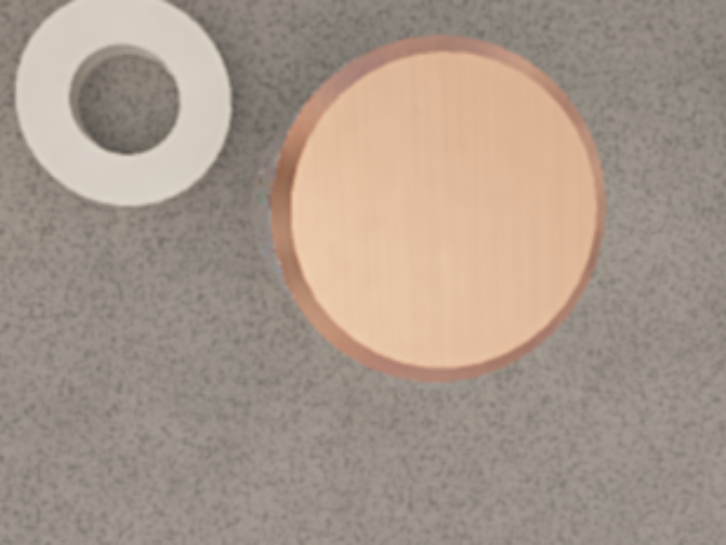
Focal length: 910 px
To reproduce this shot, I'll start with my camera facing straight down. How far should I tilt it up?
About 10°
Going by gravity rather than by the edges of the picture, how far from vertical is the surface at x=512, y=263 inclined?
About 90°
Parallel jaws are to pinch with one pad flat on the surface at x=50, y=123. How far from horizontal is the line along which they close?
About 90°
